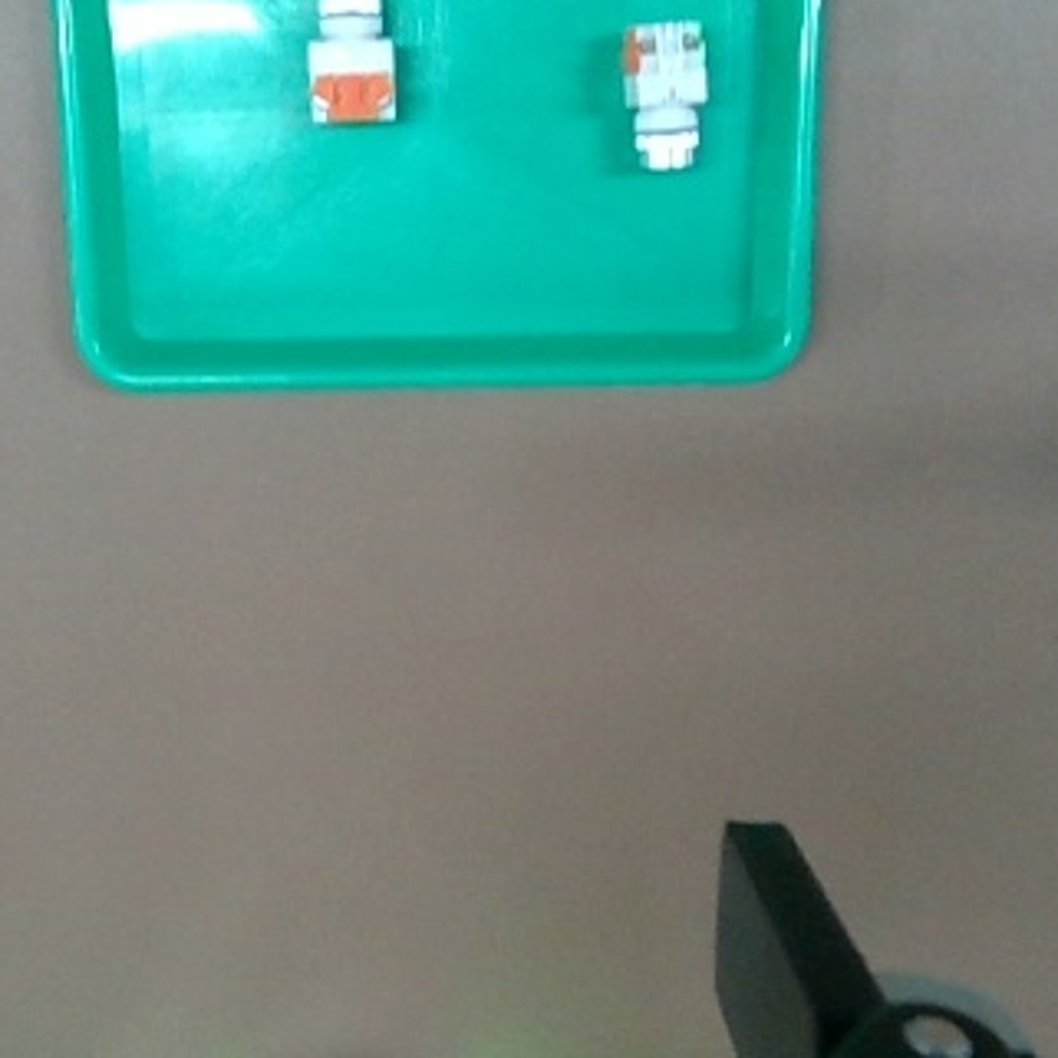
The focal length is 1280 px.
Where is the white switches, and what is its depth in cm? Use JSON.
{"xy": [354, 51], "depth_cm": 55.0}
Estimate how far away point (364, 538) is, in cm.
63.2
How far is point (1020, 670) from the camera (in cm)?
65.1
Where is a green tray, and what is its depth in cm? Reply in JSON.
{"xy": [433, 360], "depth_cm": 59.9}
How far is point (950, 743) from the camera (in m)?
0.660
